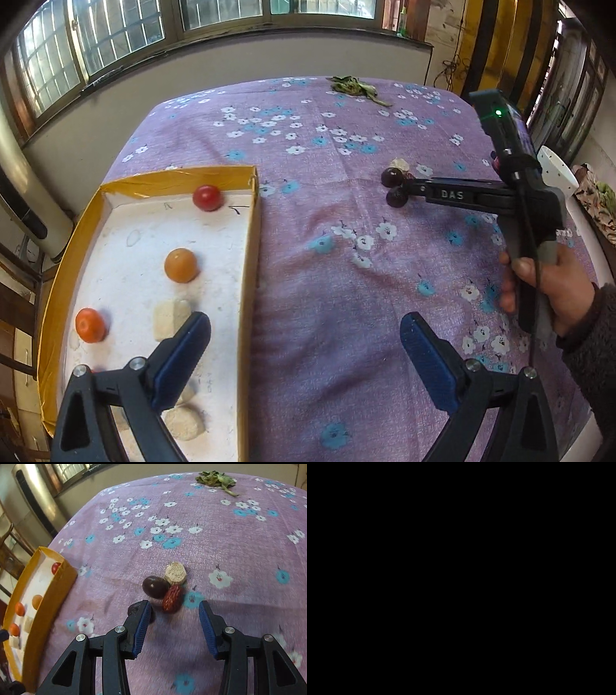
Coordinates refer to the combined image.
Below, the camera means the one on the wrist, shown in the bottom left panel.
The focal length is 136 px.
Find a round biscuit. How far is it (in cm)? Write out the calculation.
Location: (175, 573)
Opposite edges: (175, 561), (175, 584)
Apparent span = 584 - 561 = 23 px
Actual span ~ 2.5 cm
Distance from the camera = focal length * actual span / apparent span = 136 * 2.5 / 23 = 14.8 cm
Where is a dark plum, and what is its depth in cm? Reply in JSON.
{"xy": [156, 587], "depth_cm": 13.4}
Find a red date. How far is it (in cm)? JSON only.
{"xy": [172, 598], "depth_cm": 12.7}
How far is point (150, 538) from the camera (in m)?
0.210
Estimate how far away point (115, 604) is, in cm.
15.0
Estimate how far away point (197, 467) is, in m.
0.826
